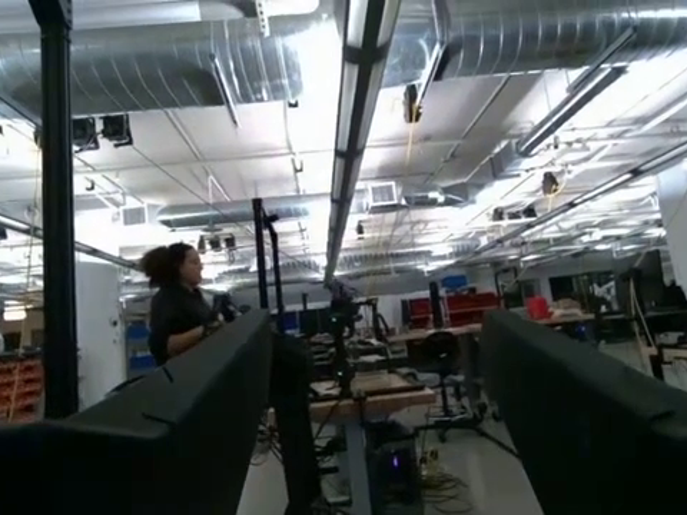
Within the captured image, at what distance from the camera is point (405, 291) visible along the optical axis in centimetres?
551.3

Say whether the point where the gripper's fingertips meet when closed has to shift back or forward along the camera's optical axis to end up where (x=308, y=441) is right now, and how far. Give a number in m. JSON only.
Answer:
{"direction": "forward", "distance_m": 0.588}

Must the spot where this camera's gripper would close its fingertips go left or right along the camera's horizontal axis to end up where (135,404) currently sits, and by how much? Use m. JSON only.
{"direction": "left", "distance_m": 0.037}

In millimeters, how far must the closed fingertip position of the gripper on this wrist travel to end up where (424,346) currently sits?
4652

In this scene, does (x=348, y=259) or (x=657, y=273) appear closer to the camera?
(x=657, y=273)

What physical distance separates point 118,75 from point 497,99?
10.189 feet

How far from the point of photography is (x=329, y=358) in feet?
7.806

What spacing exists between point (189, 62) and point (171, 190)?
2.778 m

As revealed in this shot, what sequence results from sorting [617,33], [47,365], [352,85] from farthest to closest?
1. [617,33]
2. [352,85]
3. [47,365]

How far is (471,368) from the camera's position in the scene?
4600 mm

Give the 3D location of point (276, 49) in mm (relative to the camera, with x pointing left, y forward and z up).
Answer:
(359, 2479, 1125)

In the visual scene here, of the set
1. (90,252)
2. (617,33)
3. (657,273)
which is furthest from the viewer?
(90,252)

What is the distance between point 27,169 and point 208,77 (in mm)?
2395

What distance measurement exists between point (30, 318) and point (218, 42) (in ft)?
13.258

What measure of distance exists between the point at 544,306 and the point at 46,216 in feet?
15.722

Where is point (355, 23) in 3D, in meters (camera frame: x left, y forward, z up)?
(-0.050, 1.891, 0.963)

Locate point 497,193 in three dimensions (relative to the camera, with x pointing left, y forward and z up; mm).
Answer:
(-1921, 5803, 796)

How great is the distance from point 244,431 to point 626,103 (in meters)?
5.153

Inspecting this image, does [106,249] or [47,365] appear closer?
[47,365]

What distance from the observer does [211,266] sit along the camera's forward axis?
5.537m

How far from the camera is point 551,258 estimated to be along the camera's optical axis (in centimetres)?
556.5

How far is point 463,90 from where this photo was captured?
3.914 metres

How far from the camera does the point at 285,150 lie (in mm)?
4528

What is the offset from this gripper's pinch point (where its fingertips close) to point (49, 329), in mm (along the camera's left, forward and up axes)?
(446, 568, -90)

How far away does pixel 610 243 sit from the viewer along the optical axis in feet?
18.409

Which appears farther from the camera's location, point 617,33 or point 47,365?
point 617,33

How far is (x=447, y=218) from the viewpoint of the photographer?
5.862 metres
